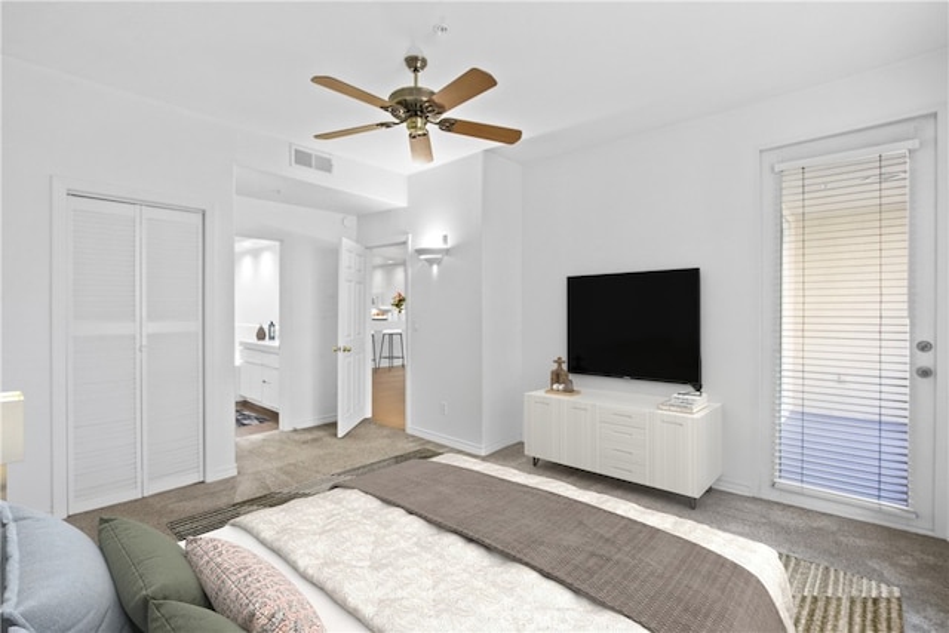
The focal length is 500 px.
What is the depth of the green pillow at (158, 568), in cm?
117.8
